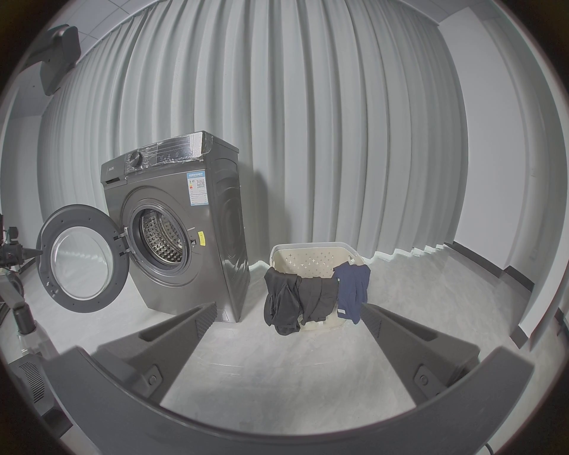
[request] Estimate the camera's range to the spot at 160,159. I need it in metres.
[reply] About 0.411 m from the camera.
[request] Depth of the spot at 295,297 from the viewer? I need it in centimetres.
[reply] That's 51.0 cm.
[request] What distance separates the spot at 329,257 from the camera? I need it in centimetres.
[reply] Maybe 78.8 cm.
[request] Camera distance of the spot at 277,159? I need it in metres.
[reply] Roughly 0.952 m.
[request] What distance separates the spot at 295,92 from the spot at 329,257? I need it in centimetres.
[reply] Roughly 104.9 cm in a straight line.
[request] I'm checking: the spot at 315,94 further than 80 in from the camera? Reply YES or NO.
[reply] NO
